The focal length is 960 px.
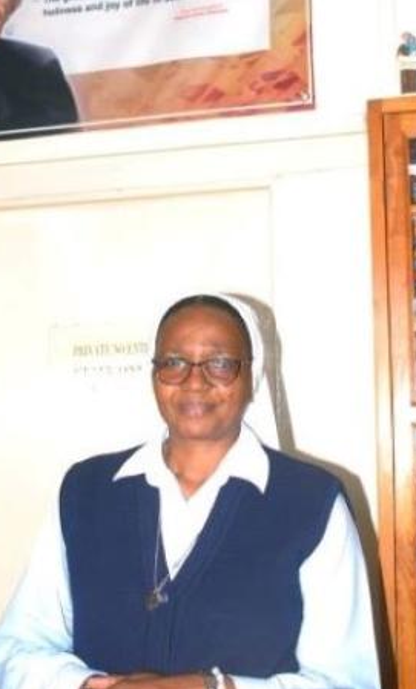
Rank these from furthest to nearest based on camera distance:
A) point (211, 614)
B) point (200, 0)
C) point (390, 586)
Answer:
point (200, 0), point (390, 586), point (211, 614)

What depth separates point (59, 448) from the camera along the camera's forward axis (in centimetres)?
256

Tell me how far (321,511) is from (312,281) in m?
0.74

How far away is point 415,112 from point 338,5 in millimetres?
488

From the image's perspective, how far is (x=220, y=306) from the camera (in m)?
1.88

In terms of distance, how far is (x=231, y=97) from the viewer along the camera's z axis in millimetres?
2452

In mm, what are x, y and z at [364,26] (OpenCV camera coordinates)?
(399, -808, 2376)

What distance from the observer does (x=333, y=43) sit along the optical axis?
2.40 metres

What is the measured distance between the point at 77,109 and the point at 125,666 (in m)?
1.47

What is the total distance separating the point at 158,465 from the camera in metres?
1.89

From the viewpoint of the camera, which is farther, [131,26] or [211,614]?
[131,26]

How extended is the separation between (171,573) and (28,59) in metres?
1.55

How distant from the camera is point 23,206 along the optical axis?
8.53ft

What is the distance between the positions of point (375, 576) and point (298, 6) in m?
1.43

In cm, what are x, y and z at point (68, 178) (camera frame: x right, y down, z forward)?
(-38, -45, 255)

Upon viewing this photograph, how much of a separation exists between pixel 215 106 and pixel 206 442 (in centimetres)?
100

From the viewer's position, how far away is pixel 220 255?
97.4 inches

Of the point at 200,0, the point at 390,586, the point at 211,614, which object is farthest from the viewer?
the point at 200,0

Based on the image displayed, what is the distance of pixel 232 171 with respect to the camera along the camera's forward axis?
2428 mm

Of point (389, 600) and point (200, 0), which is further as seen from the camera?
point (200, 0)

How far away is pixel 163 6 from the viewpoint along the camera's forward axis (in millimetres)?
2526

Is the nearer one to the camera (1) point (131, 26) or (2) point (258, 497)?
(2) point (258, 497)

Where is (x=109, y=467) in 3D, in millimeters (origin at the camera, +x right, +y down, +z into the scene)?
(-196, 243, 1935)
